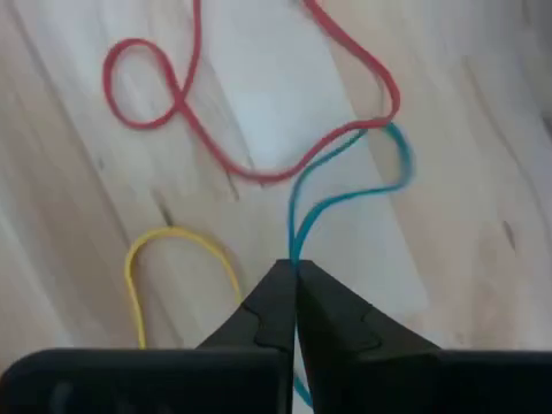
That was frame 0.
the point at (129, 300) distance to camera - 13 centimeters
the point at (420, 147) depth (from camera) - 15 centimeters
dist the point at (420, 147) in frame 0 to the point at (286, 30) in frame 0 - 7 centimeters
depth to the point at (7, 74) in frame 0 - 12 centimeters
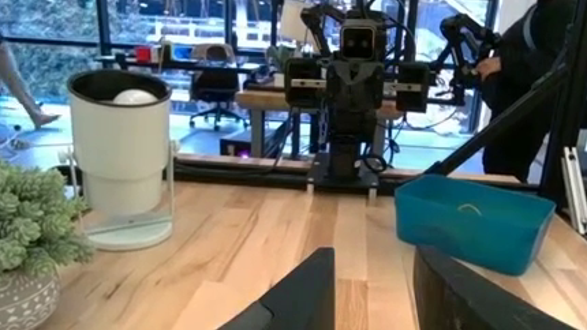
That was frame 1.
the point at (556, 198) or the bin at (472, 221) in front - the bin at (472, 221)
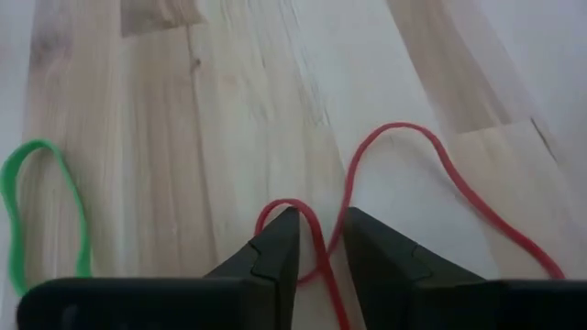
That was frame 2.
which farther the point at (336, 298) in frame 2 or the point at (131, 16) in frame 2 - the point at (131, 16) in frame 2
